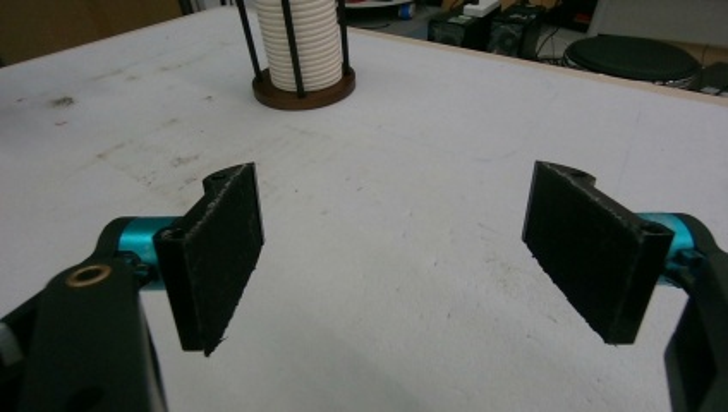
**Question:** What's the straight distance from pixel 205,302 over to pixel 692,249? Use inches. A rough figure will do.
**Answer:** 4 in or so.

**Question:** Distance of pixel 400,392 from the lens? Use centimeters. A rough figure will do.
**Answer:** 16 cm, roughly.

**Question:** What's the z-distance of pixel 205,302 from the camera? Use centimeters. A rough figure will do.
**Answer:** The camera is 8 cm from pixel 205,302.

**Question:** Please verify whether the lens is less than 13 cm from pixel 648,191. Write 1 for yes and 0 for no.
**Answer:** 0

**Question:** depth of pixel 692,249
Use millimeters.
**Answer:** 76 mm, roughly.

